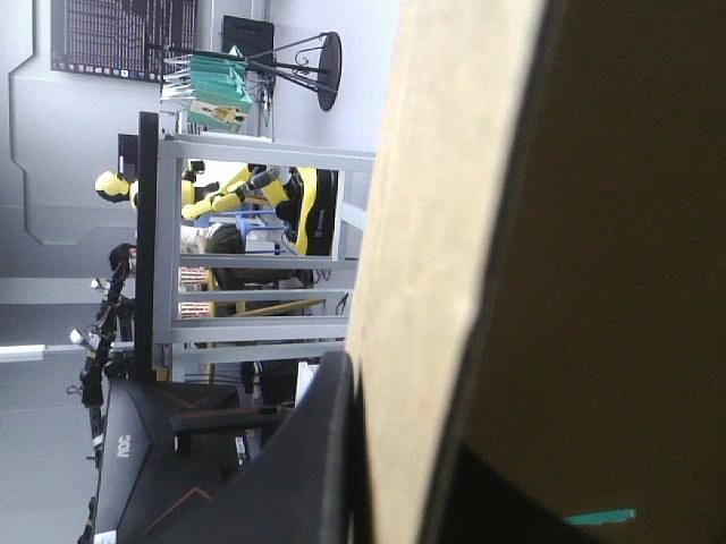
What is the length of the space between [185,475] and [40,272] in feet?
13.464

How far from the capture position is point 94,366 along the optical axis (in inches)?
76.21

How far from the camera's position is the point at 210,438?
5.129 feet

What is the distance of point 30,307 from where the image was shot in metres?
4.784

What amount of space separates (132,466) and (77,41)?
13.686 ft

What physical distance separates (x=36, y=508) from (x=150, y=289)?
2586 mm

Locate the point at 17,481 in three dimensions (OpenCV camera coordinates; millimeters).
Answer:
(-2042, 1425, 3394)

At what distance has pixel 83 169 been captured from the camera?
4735 millimetres

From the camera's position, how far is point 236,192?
3.225 metres

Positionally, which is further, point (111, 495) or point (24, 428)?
point (24, 428)

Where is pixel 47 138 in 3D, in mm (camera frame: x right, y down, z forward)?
(-2550, -865, 4644)

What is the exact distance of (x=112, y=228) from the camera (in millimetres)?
4897

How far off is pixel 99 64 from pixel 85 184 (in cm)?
99.8

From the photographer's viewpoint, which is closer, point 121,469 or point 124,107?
point 121,469

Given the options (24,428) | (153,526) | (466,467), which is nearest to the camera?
(466,467)

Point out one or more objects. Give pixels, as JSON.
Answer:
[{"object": "board", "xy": [442, 227]}]

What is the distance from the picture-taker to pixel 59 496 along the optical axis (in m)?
3.347

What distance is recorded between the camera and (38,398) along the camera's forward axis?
3955mm
